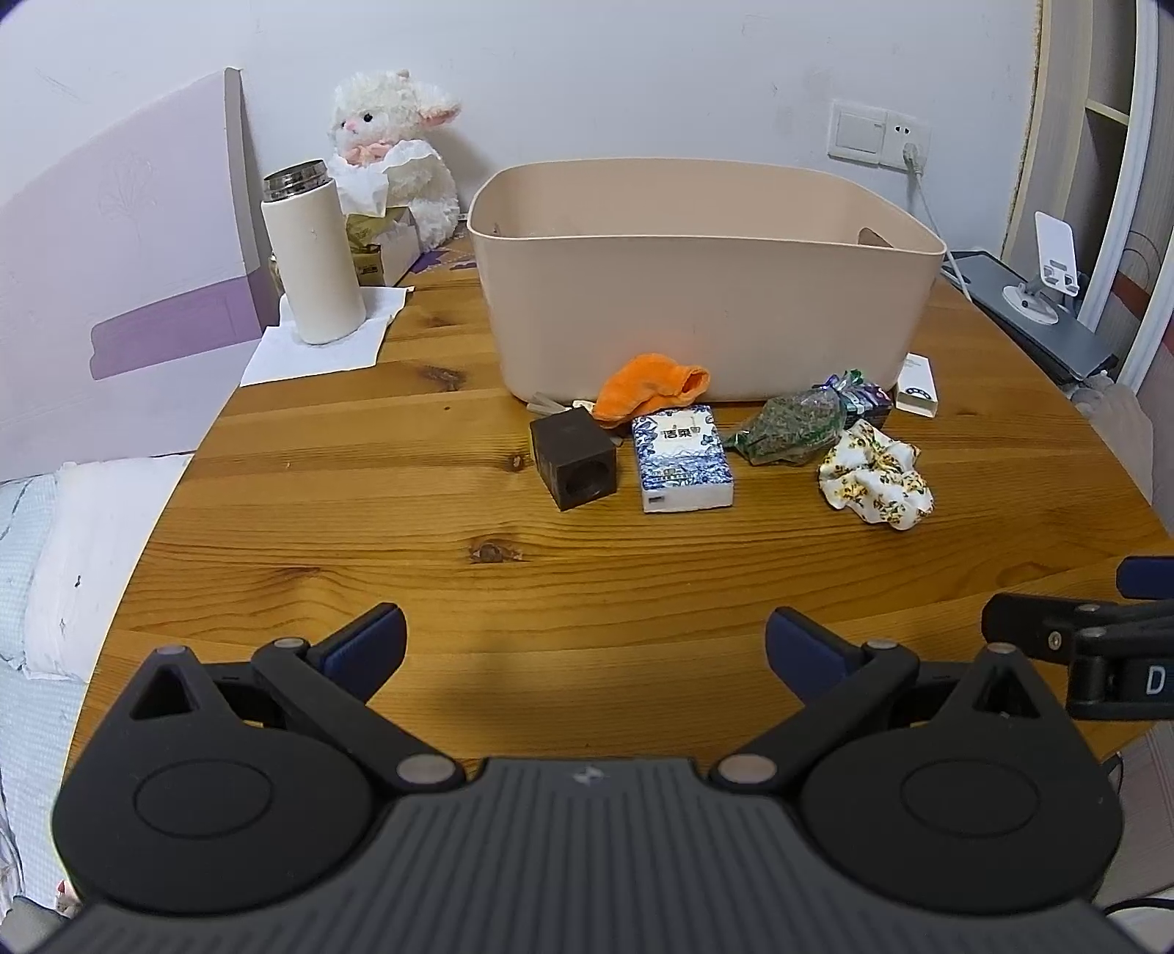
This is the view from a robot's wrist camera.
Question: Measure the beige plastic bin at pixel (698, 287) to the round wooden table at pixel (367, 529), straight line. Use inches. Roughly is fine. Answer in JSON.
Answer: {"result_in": 9}

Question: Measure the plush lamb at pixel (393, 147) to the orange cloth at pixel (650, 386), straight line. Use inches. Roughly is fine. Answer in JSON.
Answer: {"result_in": 17}

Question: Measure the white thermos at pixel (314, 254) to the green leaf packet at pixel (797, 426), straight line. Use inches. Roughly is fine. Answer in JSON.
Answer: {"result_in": 15}

